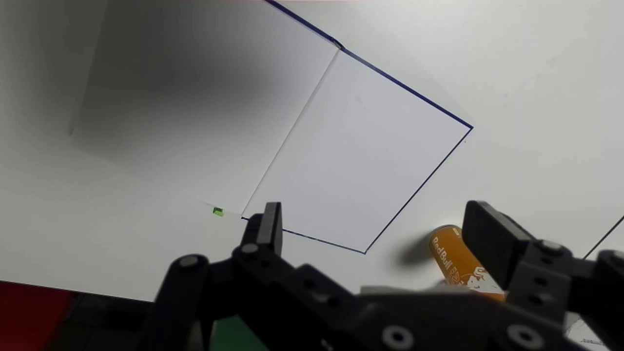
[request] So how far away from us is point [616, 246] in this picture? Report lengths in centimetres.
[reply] ~52.8 cm
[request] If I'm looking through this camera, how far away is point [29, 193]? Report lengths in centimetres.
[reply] ~42.1 cm
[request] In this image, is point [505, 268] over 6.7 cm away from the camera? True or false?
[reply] True
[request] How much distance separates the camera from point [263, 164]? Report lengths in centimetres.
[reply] ~41.5 cm
